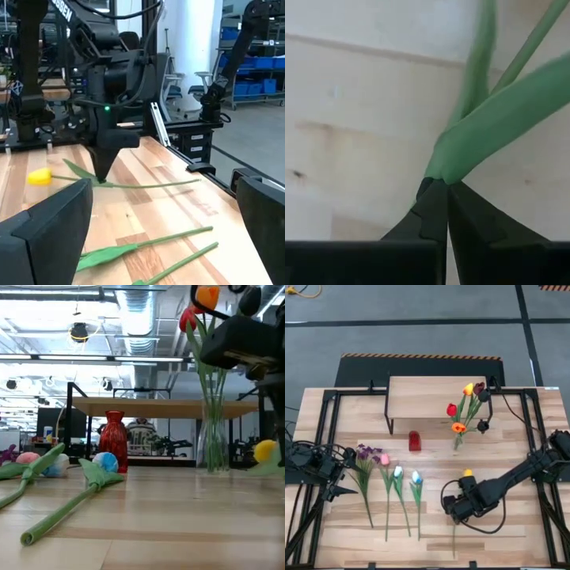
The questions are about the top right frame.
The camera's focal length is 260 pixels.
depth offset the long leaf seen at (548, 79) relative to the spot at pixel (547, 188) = -3.3 cm
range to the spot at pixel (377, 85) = 12.9 cm
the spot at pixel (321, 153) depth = 14.2 cm
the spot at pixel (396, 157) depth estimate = 13.4 cm
